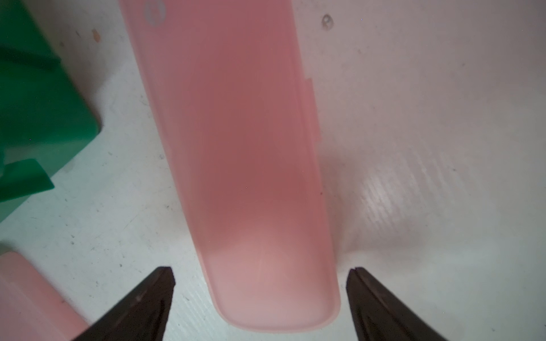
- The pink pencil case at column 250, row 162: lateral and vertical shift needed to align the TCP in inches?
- left by 0.4 inches, then up by 1.7 inches
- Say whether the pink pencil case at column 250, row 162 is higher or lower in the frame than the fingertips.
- higher
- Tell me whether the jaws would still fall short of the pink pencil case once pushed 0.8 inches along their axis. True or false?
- true
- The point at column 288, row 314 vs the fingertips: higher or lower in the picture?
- lower
